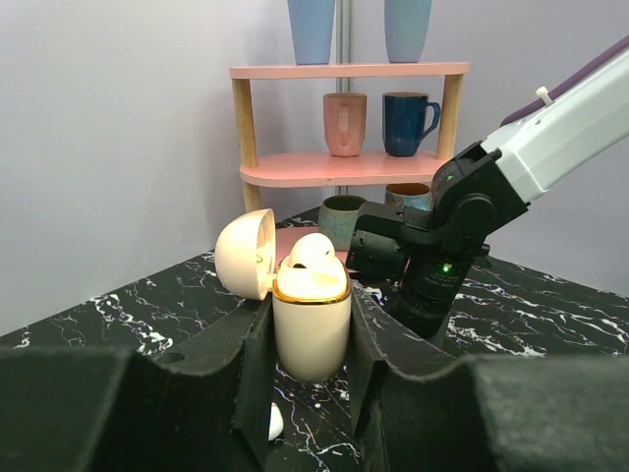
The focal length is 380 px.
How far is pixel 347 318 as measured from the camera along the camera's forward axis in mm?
106

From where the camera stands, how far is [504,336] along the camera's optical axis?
560 millimetres

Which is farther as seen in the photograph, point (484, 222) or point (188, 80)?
point (188, 80)

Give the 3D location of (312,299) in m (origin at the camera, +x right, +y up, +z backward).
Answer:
(-0.001, -0.015, -0.099)

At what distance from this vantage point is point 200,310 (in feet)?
2.066

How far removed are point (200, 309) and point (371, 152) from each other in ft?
1.456

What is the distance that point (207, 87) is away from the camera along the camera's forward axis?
709 mm

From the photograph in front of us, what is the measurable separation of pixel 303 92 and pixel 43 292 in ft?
2.133

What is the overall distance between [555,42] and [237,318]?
77.5 centimetres

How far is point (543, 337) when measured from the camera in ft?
1.824

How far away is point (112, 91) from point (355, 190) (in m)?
0.597

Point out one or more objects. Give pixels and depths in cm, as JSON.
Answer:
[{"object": "cream charging case", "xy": [312, 329], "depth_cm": 10.0}]

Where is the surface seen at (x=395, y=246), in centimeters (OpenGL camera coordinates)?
(7.6, -0.6, -36.4)

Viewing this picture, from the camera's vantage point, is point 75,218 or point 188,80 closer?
point 75,218

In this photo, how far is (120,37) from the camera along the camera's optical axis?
0.579m

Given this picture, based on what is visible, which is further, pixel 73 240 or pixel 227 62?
pixel 227 62

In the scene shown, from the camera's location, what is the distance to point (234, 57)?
73.2 centimetres

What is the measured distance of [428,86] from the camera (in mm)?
806
